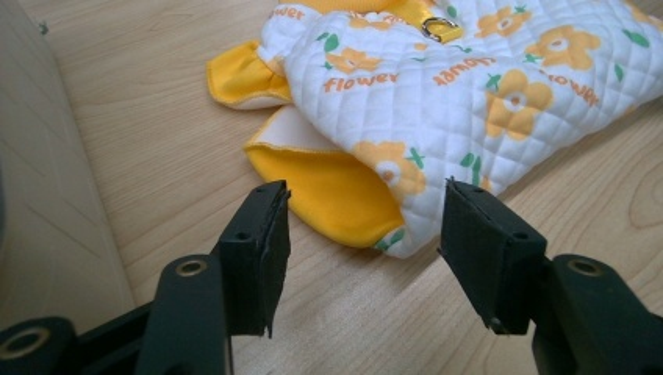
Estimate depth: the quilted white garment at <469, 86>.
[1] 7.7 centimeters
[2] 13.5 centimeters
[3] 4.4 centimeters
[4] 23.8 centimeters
[2] 13.5 centimeters
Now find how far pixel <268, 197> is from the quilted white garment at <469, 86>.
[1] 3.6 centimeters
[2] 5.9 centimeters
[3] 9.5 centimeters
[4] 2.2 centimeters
[3] 9.5 centimeters
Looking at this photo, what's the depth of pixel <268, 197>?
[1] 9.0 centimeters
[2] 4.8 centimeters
[1] 9.0 centimeters
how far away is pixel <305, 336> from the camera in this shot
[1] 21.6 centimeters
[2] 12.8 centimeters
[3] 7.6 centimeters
[2] 12.8 centimeters
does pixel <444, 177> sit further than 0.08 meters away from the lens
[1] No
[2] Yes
[2] Yes
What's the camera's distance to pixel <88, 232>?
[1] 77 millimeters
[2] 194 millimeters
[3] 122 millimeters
[3] 122 millimeters
